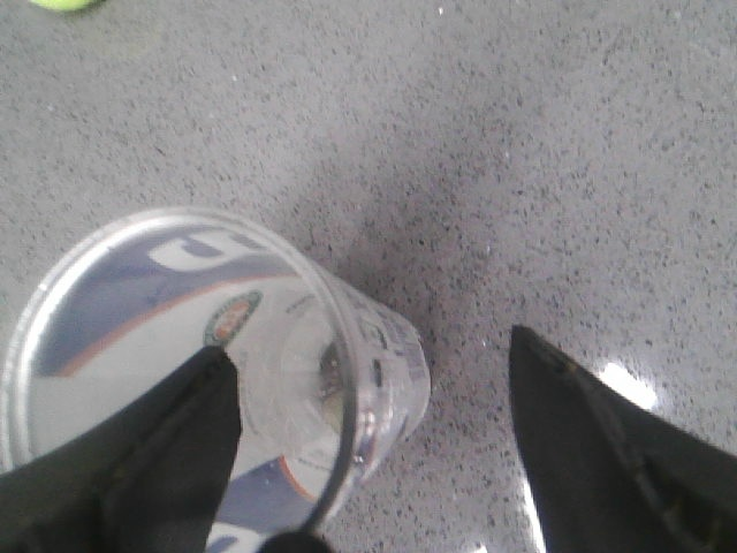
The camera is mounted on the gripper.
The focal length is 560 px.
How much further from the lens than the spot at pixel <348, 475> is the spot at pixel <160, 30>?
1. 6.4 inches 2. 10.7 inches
2
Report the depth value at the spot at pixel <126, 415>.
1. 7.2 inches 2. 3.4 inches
2
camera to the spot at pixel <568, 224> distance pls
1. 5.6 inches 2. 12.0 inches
2
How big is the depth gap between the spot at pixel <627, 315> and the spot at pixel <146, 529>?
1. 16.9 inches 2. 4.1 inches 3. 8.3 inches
3
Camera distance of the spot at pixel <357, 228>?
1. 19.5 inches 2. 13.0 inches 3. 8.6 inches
2
